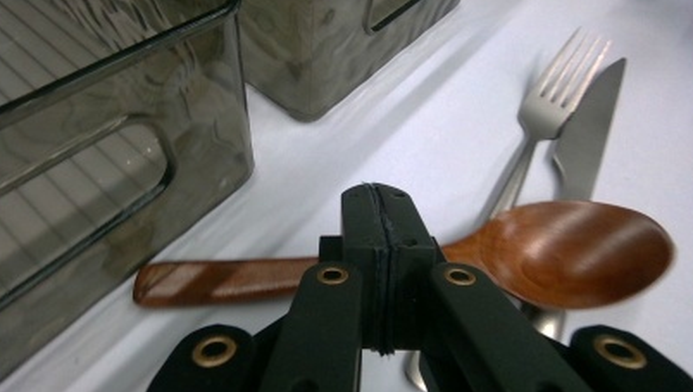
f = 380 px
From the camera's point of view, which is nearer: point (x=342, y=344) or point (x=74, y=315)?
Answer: Point (x=342, y=344) is the nearer one.
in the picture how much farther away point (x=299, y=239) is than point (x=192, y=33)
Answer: 5.8 cm more distance.
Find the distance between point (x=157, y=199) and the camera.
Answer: Roughly 11.5 cm from the viewpoint.
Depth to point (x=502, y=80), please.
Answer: Roughly 20.9 cm.
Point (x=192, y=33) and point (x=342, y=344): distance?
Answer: About 7.9 cm.
